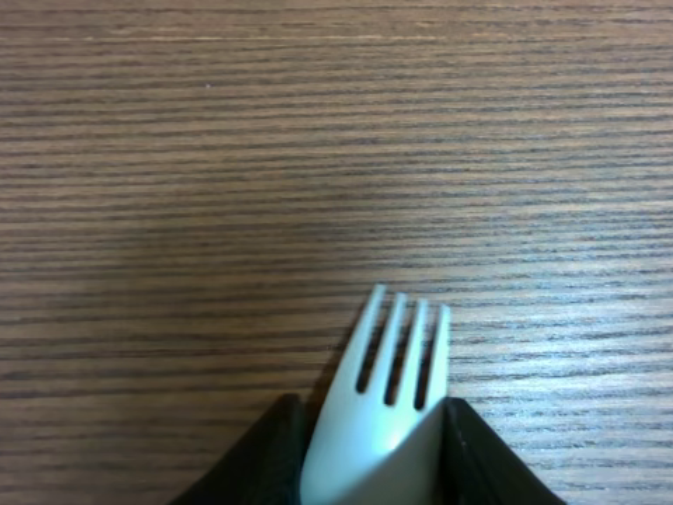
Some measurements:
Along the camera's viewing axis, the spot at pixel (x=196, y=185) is 11.8 cm out.
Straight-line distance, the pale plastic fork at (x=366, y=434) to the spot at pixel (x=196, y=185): 7.3 cm.
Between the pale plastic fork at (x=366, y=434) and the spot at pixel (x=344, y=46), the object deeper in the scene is the spot at pixel (x=344, y=46).
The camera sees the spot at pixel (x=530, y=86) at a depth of 11.7 cm.
